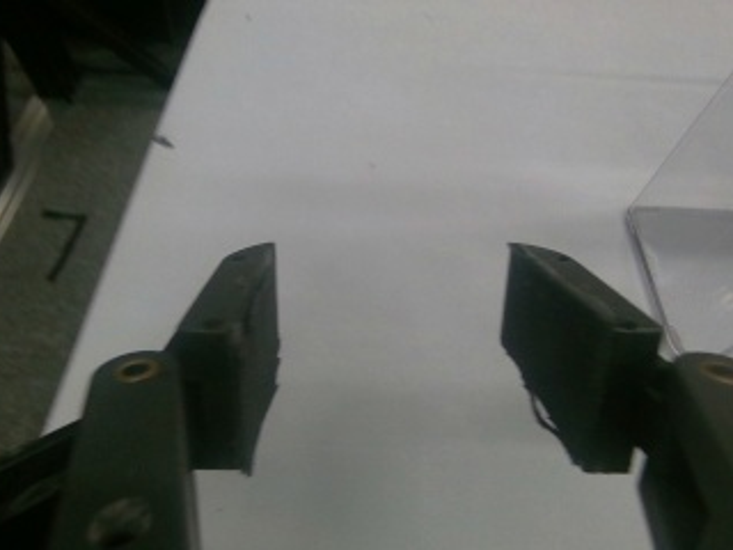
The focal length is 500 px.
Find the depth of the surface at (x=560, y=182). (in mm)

181 millimeters

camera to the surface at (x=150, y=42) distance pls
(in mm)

1227 millimeters

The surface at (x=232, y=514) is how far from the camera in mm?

114 millimeters

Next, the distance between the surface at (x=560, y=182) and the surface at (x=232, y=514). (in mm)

150 millimeters

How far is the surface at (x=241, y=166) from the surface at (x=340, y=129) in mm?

41 millimeters

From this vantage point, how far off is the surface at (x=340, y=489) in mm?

119 millimeters

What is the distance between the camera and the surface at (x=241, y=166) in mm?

175 millimeters

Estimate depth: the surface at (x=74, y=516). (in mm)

46 millimeters

